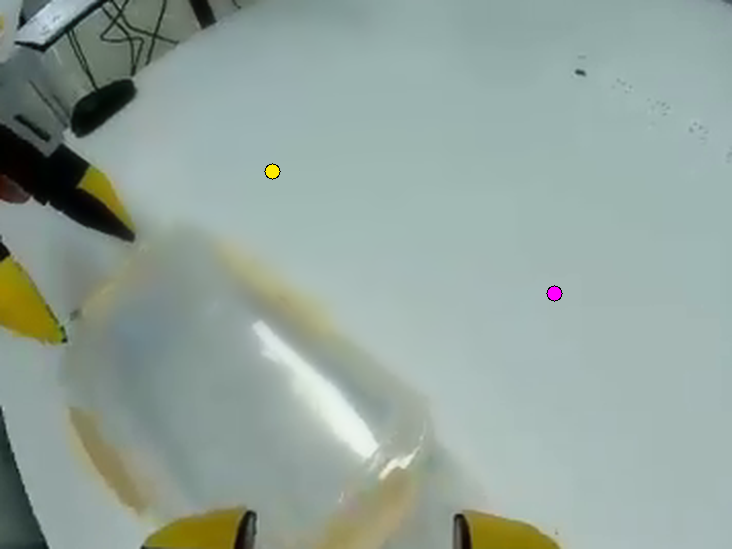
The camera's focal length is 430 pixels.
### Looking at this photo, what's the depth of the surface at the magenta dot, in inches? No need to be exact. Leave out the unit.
9

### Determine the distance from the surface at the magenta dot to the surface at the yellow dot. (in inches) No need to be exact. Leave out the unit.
9

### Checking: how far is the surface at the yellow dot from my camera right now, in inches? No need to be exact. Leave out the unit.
13

